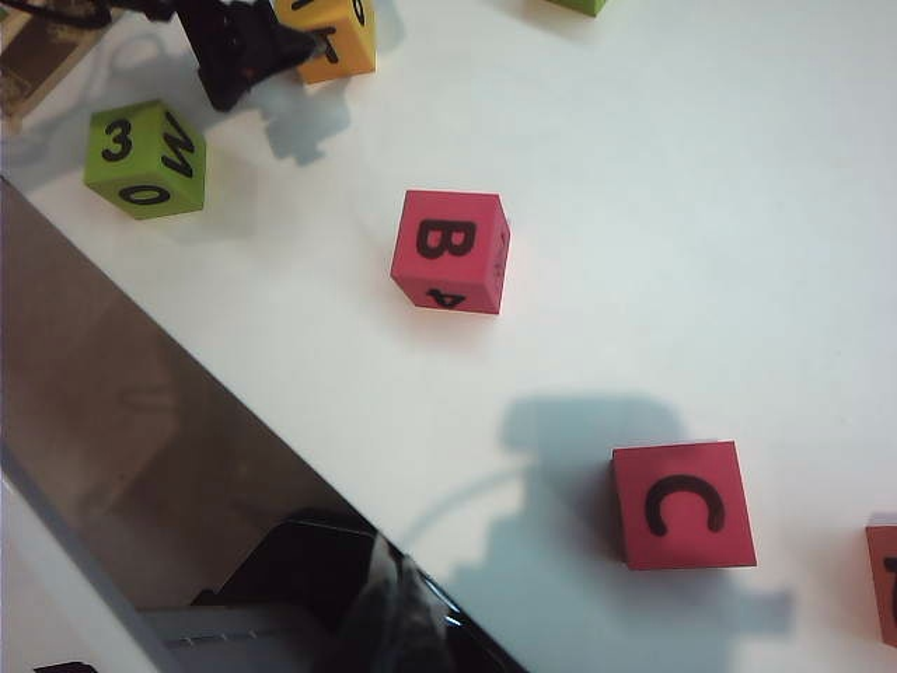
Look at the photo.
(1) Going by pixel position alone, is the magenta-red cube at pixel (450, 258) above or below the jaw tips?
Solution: above
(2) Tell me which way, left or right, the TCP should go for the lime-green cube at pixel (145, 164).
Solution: left
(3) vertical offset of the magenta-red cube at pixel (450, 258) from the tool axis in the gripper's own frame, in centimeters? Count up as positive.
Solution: -5.5
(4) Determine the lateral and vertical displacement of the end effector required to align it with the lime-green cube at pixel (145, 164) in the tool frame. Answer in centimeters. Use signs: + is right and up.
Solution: [-18.4, -3.2]
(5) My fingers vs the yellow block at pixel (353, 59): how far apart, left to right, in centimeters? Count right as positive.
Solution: -6.6
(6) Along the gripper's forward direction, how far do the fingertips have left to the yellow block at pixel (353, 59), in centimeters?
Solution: 38.6
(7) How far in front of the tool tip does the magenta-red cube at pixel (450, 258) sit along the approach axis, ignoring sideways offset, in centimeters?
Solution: 23.5
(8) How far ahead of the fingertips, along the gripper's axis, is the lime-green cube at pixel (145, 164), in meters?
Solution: 0.314
